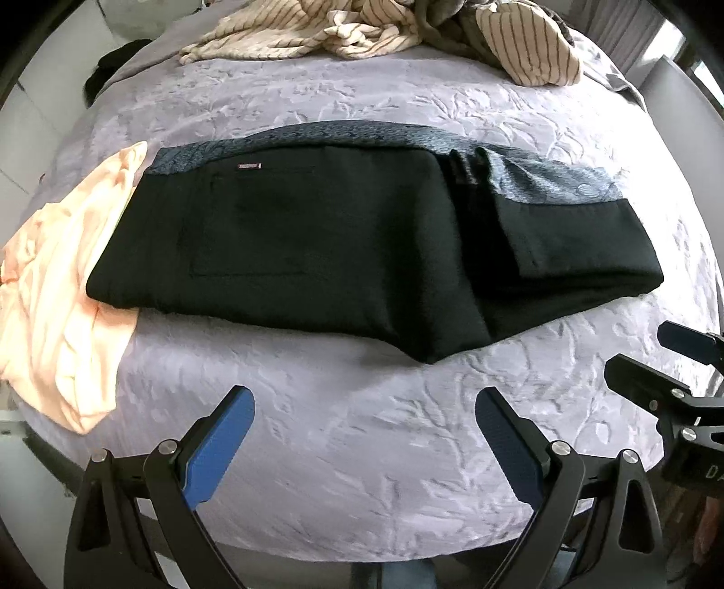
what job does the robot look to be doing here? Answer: Probably folding a garment
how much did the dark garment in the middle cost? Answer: Can't tell from a photo
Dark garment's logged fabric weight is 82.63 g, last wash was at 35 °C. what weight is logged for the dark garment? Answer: 82.63 g
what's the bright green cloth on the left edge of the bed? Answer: The cloth on the left edge is peach, not bright green.
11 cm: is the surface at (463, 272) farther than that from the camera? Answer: yes
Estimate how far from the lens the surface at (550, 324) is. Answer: approx. 20.0 cm
